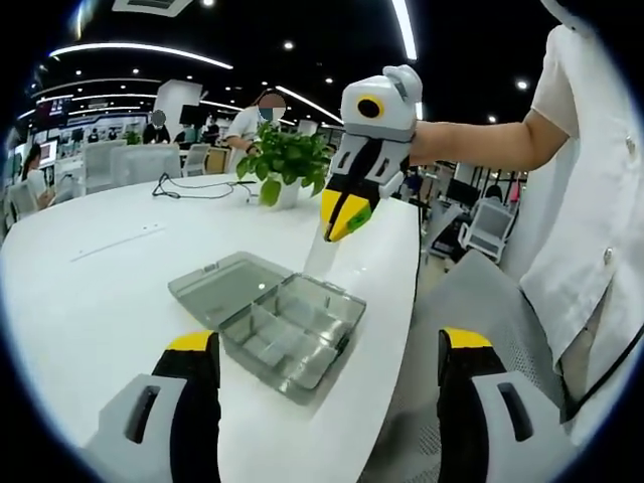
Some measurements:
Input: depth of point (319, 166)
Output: 68.1 cm
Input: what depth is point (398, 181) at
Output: 19.9 cm
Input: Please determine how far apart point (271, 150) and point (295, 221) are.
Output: 26.5 cm
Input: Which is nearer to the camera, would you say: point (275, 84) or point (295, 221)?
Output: point (295, 221)
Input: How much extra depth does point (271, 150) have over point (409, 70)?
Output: 51.0 cm
